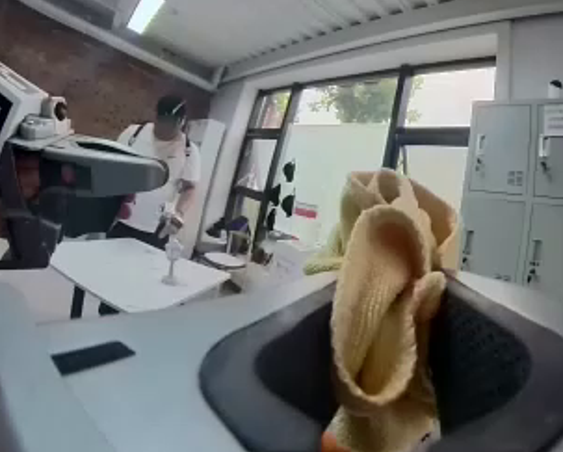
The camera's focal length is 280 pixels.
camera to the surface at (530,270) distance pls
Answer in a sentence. The estimated depth of the surface at (530,270) from the camera is 85.6 centimeters.
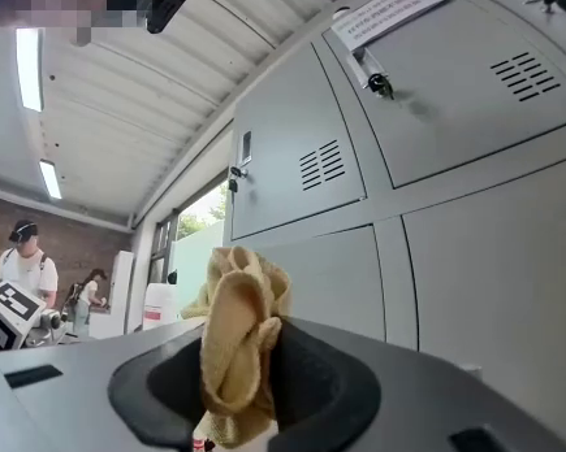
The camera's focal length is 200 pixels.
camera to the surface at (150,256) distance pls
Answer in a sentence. The estimated depth of the surface at (150,256) from the camera is 325.6 centimeters.
